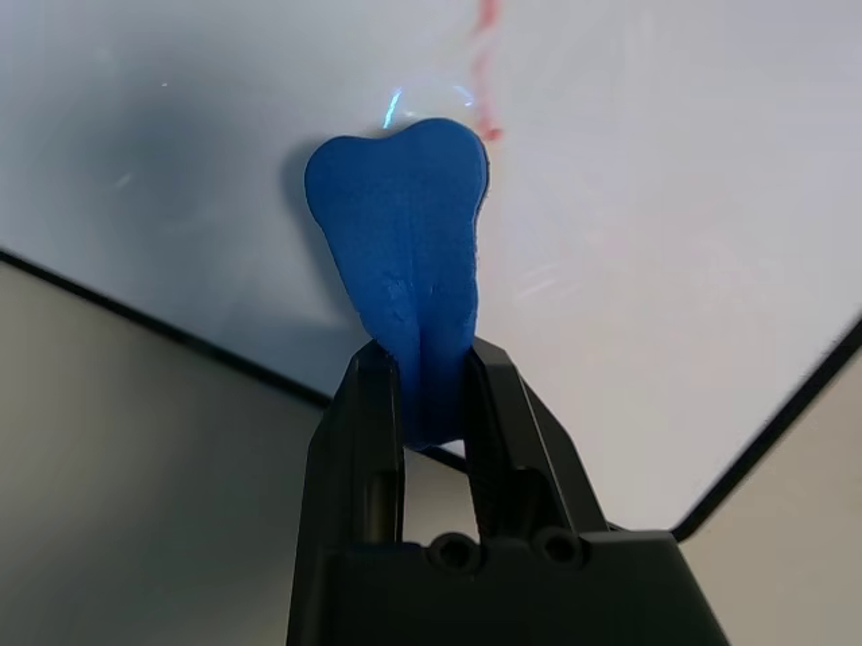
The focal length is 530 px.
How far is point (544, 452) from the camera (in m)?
0.090
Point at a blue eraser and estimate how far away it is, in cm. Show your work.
Location: (393, 201)
Edge pixels: (388, 137), (448, 441)
Span in the image = sqrt((448 - 388)^2 + (441 - 137)^2) = 310 px
Real span: about 7.0 cm
Depth = focal length * real span / span in the image = 530 * 7.0 / 310 = 12.0 cm
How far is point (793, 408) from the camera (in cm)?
15.6
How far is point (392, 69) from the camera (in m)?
0.134
